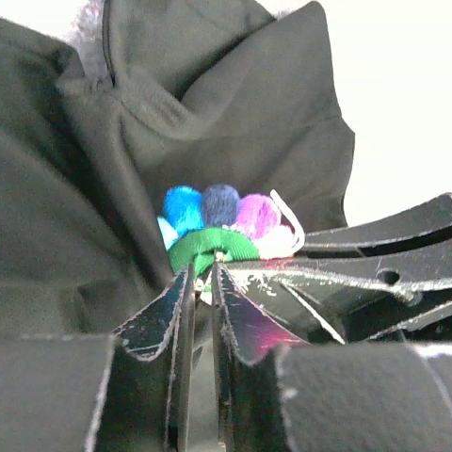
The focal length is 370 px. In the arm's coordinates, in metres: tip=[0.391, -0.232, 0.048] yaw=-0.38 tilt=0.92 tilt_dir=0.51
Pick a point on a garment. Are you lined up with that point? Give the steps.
Garment: pixel (39, 169)
Spot straight below the gripper: (161, 256)
Error right in the image ≈ -0.052 m
Error up in the image ≈ 0.043 m
Image right, in the arm's axes = (cos(yaw), sin(yaw)) = (cos(-0.38), sin(-0.38)) = (0.929, -0.371)
Image up, in the arm's axes = (-sin(yaw), cos(yaw)) = (0.371, 0.929)
Move = error right · image right + error up · image up = -0.052 · (0.929, -0.371) + 0.043 · (0.371, 0.929) = (-0.032, 0.059) m
Target = tip + move = (0.391, -0.232) + (-0.032, 0.059) = (0.359, -0.173) m
Distance to move = √((-0.032)² + 0.059²) = 0.067 m
Lined up (within 0.02 m)? 0.067 ≥ 0.02, so no
